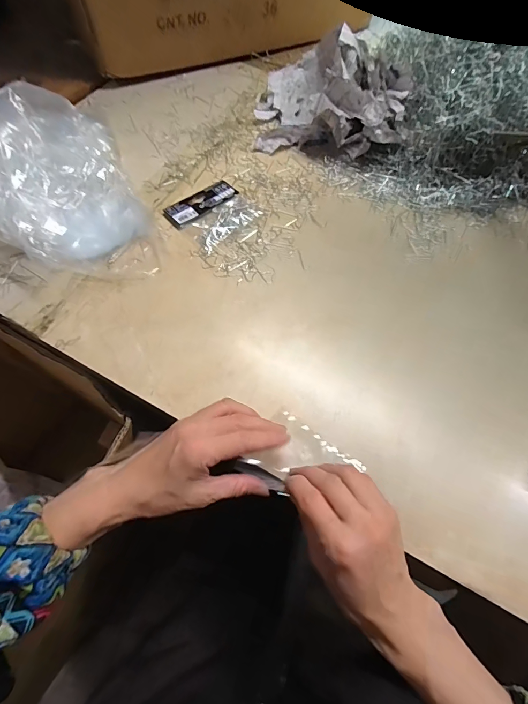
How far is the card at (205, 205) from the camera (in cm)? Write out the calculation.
Edge pixels: (168, 221), (233, 187)
True span: about 9.9 cm
Span in the image = sqrt((233 - 168)^2 + (221 - 187)^2) = 73 px
Focal length: about 360 px
Depth = focal length * true span / span in the image = 360 * 9.9 / 73 = 48.8 cm
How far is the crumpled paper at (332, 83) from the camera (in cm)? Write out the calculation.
Edge pixels: (259, 97), (407, 97)
True span: about 21.4 cm
Span in the image = 407 - 259 = 148 px
Depth = focal length * true span / span in the image = 360 * 21.4 / 148 = 52.1 cm
